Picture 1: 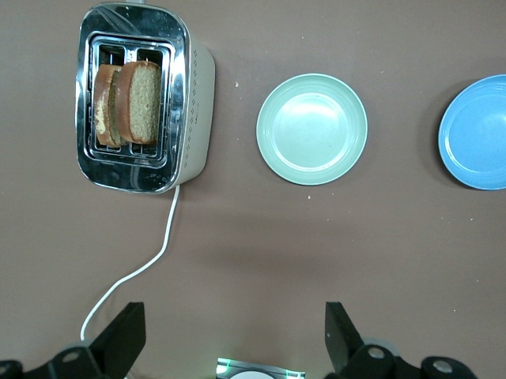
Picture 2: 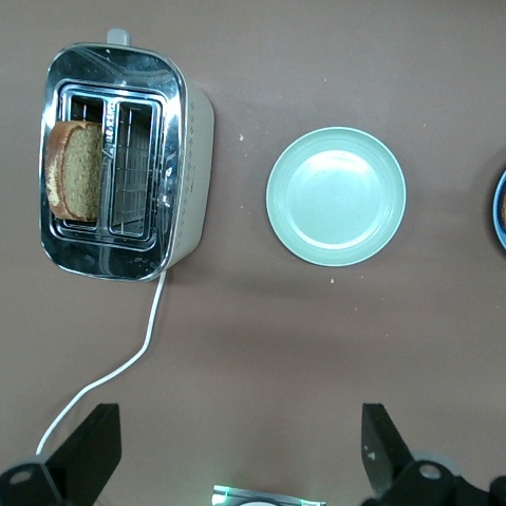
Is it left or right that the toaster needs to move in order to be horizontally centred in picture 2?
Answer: right
